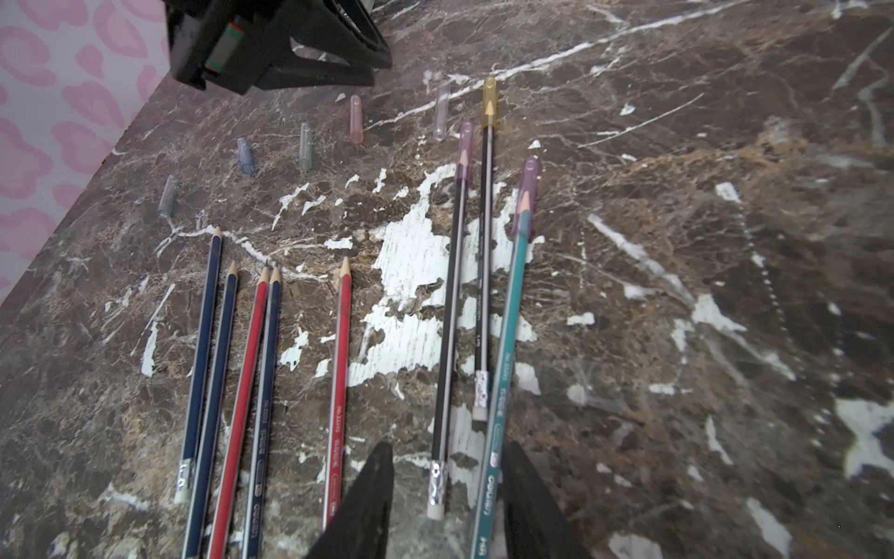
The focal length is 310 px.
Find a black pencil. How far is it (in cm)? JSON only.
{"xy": [206, 317], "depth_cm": 21.3}
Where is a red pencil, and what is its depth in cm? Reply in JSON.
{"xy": [240, 412], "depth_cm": 17.2}
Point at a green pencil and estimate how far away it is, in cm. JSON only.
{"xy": [523, 224], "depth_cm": 16.0}
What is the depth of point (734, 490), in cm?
10.4
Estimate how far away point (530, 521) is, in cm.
6.6
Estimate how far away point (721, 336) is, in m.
0.122
